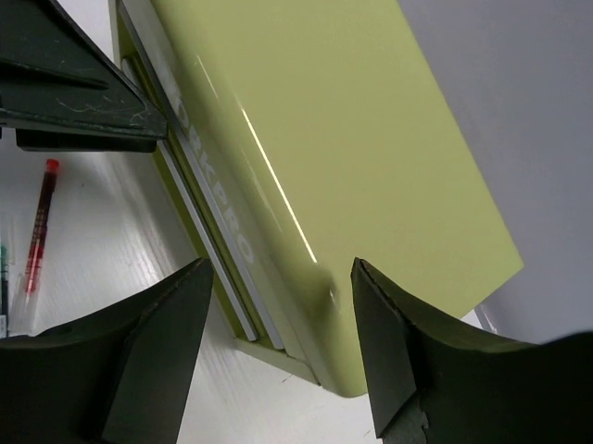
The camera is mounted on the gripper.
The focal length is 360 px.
**Question:** Looking at the image, how far left or right of the fingertips is the red pen? No need to be exact.
**Answer:** 208 millimetres to the left

**Question:** Would the hand remain short of the red pen following a 40 millimetres forward move along its axis? Reply YES or NO.
**Answer:** YES

